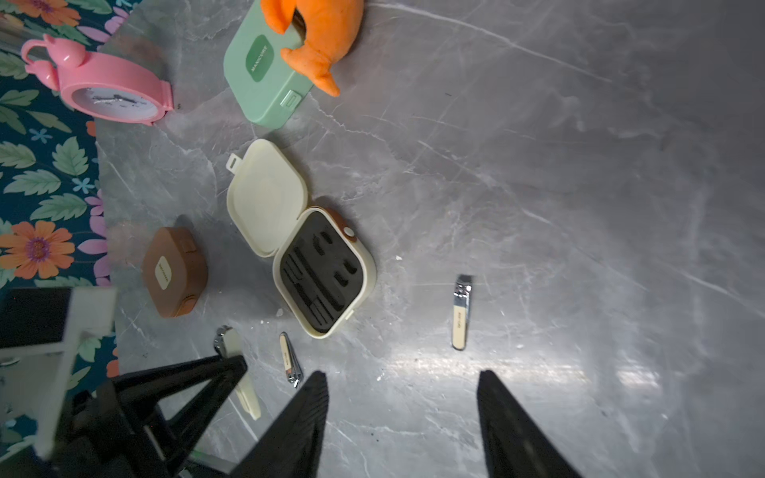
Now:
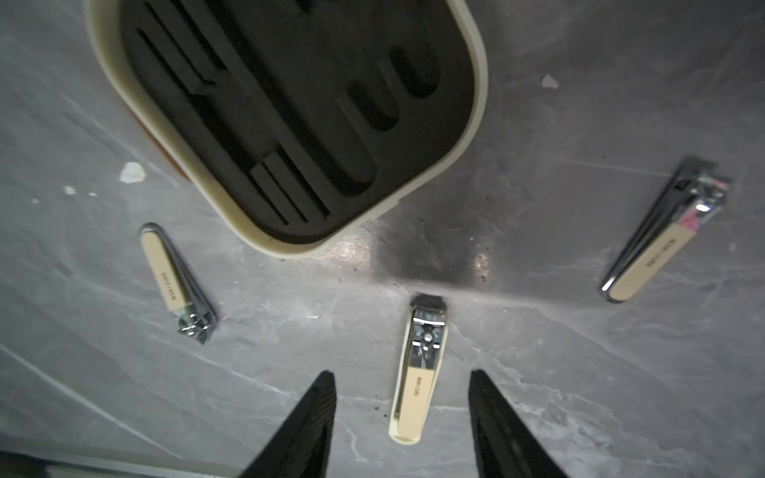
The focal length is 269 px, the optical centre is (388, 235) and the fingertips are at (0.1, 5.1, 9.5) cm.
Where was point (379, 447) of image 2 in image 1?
[378, 468]
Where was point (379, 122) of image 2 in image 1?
[343, 283]
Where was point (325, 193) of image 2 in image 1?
[331, 311]
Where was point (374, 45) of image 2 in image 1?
[339, 260]
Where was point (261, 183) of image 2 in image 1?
[313, 310]
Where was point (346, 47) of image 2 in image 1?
[333, 262]
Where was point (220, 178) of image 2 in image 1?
[301, 310]
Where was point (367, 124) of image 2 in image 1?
[340, 285]
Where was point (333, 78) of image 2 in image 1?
[330, 271]
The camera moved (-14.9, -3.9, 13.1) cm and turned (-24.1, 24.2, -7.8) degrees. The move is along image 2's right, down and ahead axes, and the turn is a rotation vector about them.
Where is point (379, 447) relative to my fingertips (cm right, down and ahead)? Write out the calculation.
Match in image 1: (378, 468)
Lens distortion: small
Corrected for the turn = (378, 468) rotated by (24.1, -24.2, 7.8) degrees = (248, 321)
Disparity in x = 248 − 379 = -131 px
Pixels from centre = 248 − 388 = -140 px
Depth = (focal length × move right − pixels from centre × move ahead) / disparity = (269 × (-14.9) − (-140) × 13.1) / (-131) = (-4008.1 − (-1834)) / (-131) = -2174.1 / (-131) = 16.6 cm
Right of the camera ≈ -0.6 cm
Down from the camera ≈ 12.3 cm
From the fingertips = (right, down, depth) − fingertips = (-0.6, 12.3, 16.6) − (0.1, 5.1, 9.5) = (-0.7, 7.2, 7.1) cm
Between the fingers? no
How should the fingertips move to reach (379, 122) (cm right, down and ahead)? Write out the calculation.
Match in image 1: (343, 283)
Lens distortion: small
Corrected for the turn = (343, 283) rotated by (24.1, -24.2, 7.8) degrees = (205, 147)
Disparity in x = 205 − 379 = -174 px
Pixels from centre = 205 − 388 = -183 px
Depth = (focal length × move right − pixels from centre × move ahead) / disparity = (269 × (-14.9) − (-183) × 13.1) / (-174) = (-4008.1 − (-2397.3)) / (-174) = -1610.8 / (-174) = 9.3 cm
Right of the camera ≈ -0.3 cm
Down from the camera ≈ -3.6 cm
From the fingertips = (right, down, depth) − fingertips = (-0.3, -3.6, 9.3) − (0.1, 5.1, 9.5) = (-0.4, -8.7, -0.2) cm
Between the fingers? no
